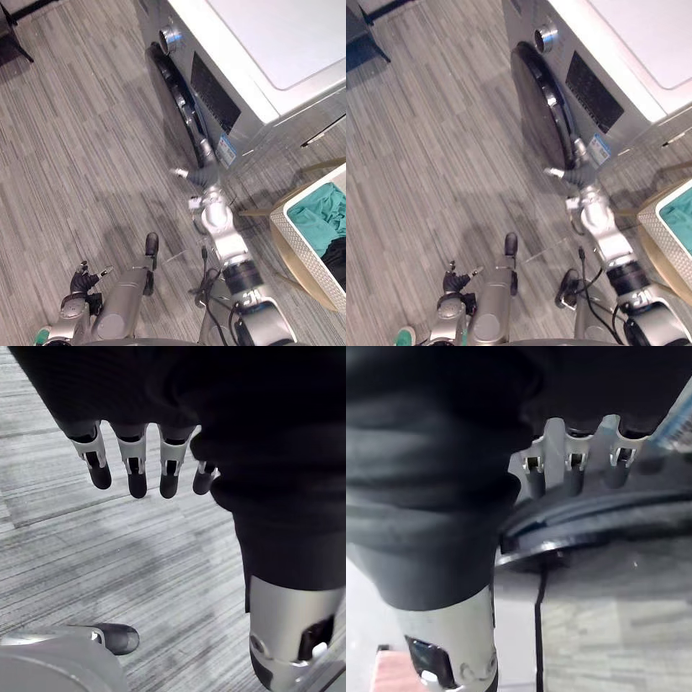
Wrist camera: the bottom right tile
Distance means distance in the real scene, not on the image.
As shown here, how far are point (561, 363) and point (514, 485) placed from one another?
0.032m

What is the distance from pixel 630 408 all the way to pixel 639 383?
12 millimetres

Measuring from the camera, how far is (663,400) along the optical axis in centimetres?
7.4

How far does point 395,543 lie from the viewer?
0.062 m

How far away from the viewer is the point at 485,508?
64 mm

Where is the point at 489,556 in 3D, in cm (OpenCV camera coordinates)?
(-0.9, 1.1, 7.7)

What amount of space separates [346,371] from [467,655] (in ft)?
0.297

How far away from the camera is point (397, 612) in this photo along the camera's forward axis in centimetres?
8.0

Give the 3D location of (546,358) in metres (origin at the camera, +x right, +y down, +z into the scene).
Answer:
(0.006, -0.031, 0.052)

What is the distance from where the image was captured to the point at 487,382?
0.046m

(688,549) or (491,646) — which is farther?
(688,549)

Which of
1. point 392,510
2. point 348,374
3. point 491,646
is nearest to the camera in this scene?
point 348,374

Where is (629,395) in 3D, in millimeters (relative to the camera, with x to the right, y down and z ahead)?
(31, -34, 71)

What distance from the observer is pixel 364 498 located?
0.193ft

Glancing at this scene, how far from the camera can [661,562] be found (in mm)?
229

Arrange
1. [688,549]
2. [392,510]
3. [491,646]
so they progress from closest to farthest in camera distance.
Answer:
[392,510], [491,646], [688,549]

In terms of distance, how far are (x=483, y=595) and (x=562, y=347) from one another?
7.1 centimetres

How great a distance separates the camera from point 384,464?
0.053m

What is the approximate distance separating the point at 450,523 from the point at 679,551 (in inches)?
8.07

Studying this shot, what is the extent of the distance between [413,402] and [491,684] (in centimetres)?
12.3

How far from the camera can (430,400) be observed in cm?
4.5

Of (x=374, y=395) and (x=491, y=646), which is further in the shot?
(x=491, y=646)
